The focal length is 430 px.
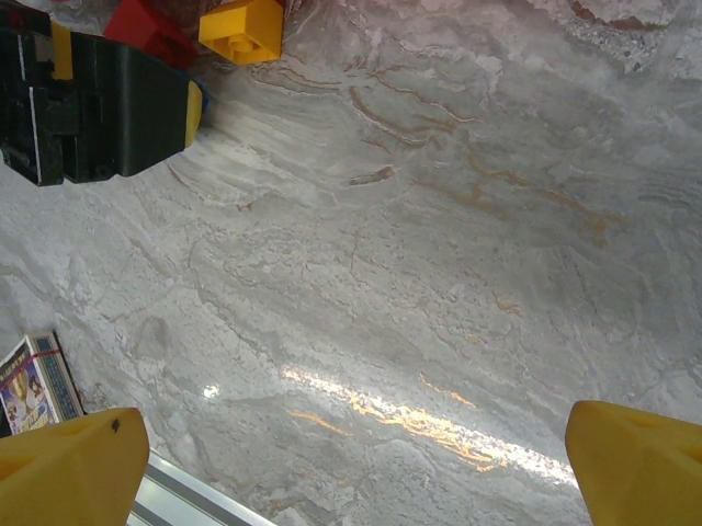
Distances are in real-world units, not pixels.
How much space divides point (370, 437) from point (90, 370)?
22.3 centimetres

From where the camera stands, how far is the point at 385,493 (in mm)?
209

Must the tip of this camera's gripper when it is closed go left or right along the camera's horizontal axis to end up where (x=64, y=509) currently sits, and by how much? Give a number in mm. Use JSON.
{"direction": "left", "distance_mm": 48}

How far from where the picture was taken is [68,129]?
0.181m

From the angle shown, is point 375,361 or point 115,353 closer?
point 375,361

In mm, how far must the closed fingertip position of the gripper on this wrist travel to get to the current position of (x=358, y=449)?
136

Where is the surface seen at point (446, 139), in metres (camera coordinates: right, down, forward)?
(0.044, -0.058, 0.200)

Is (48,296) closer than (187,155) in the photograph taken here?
No

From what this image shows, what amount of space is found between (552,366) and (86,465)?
16.7 centimetres

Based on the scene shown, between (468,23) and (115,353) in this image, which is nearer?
(468,23)

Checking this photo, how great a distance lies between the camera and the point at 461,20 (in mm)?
198

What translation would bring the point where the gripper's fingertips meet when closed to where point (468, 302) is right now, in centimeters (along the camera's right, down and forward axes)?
(5.2, -1.8, 10.1)

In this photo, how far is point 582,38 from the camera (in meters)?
0.176

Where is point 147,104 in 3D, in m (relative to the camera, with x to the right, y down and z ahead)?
(-0.098, -0.076, 0.202)

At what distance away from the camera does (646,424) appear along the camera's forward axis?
77mm

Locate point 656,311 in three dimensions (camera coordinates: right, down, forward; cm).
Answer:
(11.7, 1.9, 16.3)

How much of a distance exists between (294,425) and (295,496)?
3.9 cm

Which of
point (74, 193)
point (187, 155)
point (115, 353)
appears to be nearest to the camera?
point (187, 155)

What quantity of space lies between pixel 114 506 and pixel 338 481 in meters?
0.157

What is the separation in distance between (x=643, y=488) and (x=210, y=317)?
23.3 centimetres

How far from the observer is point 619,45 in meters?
0.170

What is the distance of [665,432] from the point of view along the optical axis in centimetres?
7.4

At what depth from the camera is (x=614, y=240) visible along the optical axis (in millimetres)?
170

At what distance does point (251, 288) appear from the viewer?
248 millimetres

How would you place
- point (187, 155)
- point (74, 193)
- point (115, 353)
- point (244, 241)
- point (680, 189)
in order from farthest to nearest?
point (74, 193)
point (115, 353)
point (187, 155)
point (244, 241)
point (680, 189)

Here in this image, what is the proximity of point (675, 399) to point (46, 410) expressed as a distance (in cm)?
37.4

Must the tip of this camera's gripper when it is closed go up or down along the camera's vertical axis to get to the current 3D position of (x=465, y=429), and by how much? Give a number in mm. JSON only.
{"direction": "down", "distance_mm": 40}
